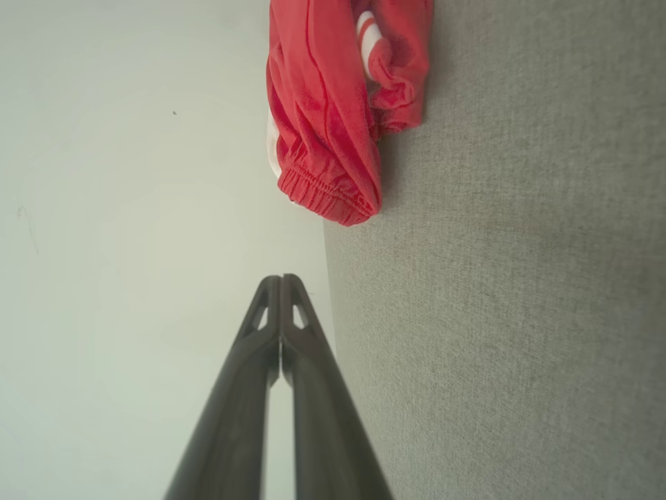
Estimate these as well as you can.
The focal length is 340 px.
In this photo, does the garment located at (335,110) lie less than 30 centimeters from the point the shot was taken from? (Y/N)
Y.

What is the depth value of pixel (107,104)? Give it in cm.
54.4 centimeters.

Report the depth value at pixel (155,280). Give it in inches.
24.2 inches.

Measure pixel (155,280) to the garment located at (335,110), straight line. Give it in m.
0.573 meters.

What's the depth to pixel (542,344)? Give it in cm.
13.0 centimeters.

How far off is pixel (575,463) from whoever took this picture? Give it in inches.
4.8 inches.

